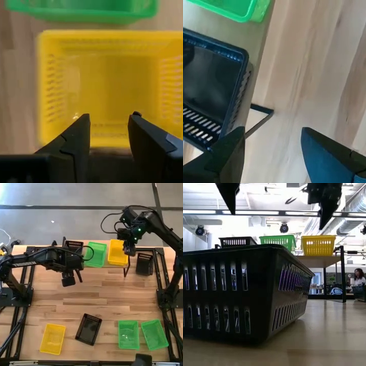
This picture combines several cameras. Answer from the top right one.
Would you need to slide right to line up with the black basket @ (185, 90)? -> nope
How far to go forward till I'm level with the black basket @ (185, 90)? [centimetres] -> 15.5
